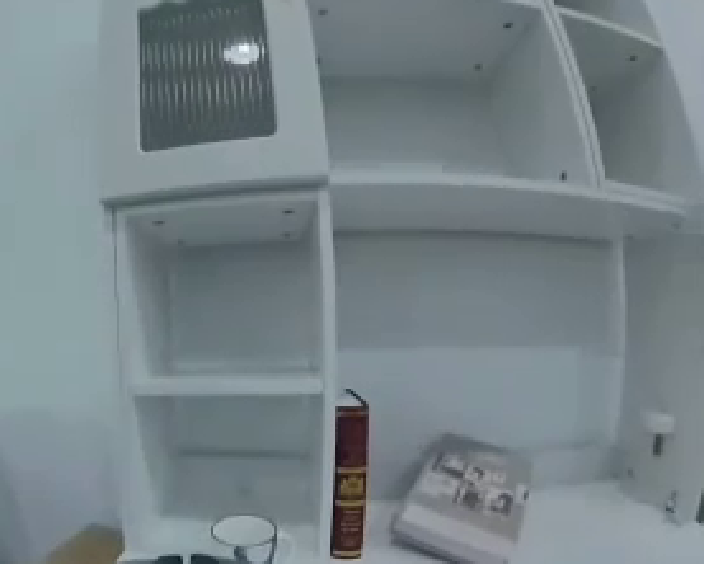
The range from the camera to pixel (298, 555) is 469 mm.
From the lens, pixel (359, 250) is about 783 mm away.
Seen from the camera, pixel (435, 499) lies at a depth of 569 mm.
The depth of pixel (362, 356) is 763 mm.
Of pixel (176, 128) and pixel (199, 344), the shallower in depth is pixel (176, 128).
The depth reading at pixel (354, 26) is 663 mm.
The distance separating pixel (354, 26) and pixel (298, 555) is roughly 850 mm.
